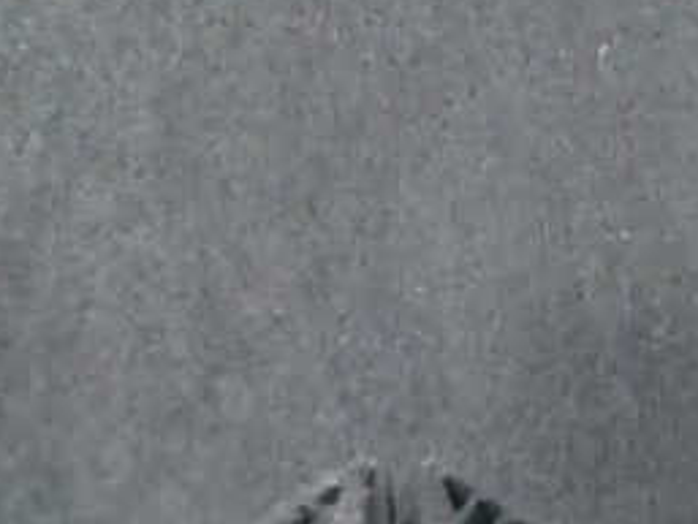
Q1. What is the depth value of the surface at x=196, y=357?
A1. 16.1 centimeters

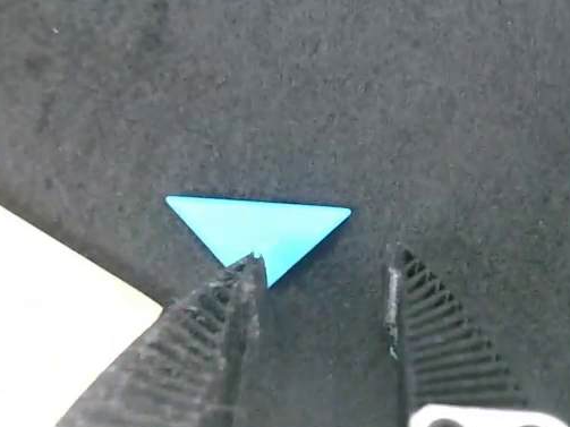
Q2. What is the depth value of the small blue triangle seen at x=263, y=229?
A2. 13.7 centimeters

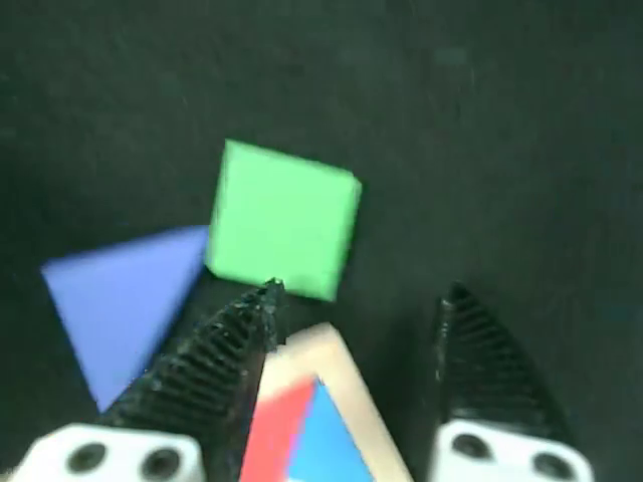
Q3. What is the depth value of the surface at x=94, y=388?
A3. 14.0 centimeters

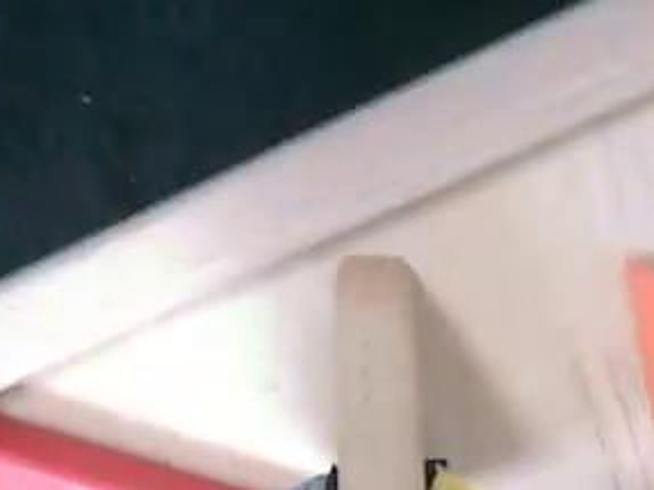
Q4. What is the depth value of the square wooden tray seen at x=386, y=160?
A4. 11.3 centimeters

